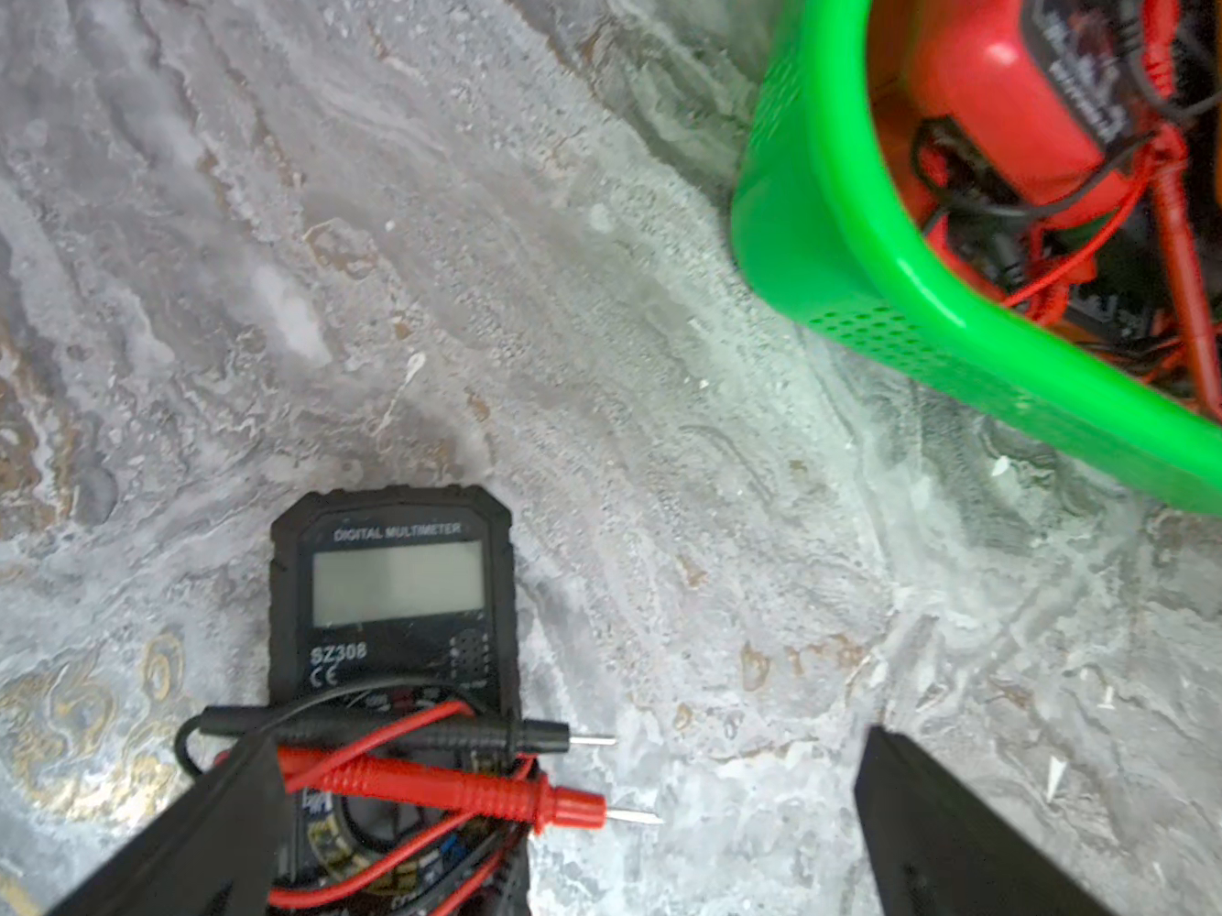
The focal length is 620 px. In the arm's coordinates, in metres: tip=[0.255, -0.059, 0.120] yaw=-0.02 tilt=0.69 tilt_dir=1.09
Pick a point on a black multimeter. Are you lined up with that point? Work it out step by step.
Black multimeter: at (394, 605)
Going straight down, the gripper lands at: (471, 649)
Gap right in the picture ≈ -0.021 m
Gap up in the picture ≈ 0.012 m
Picture right, in the arm's axes = (cos(yaw), sin(yaw)) = (cos(-0.02), sin(-0.02)) = (1.000, -0.020)
Picture up, in the arm's axes = (-sin(yaw), cos(yaw)) = (0.020, 1.000)
Move = gap right × picture right + gap up × picture up = -0.021 × (1.000, -0.020) + 0.012 × (0.020, 1.000) = (-0.021, 0.012) m
Target = tip + move = (0.255, -0.059) + (-0.021, 0.012) = (0.234, -0.047) m
Distance to move = √((-0.021)² + 0.012²) = 0.024 m
Lined up (within 0.02 m)? 0.024 ≥ 0.02, so no
